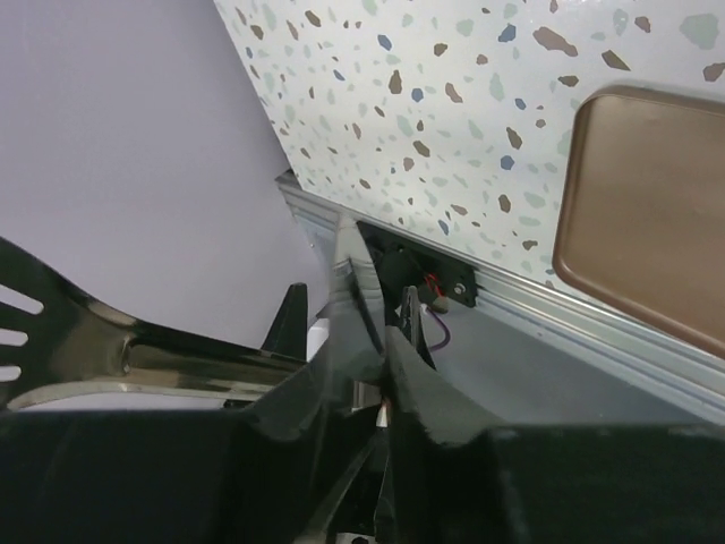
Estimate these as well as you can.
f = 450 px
Does the right side of the frame lie nearer to the metal rail seen at (x=544, y=307) than the left side does?
yes
If the goal is to get the metal rail seen at (x=544, y=307) farther from the photo's vertical midline, should I tap its right or left side?
left
If the camera rolled a half turn around its lens axis, which side of the image would the flat brown tray seen at (x=646, y=204) be on, left or right?
left
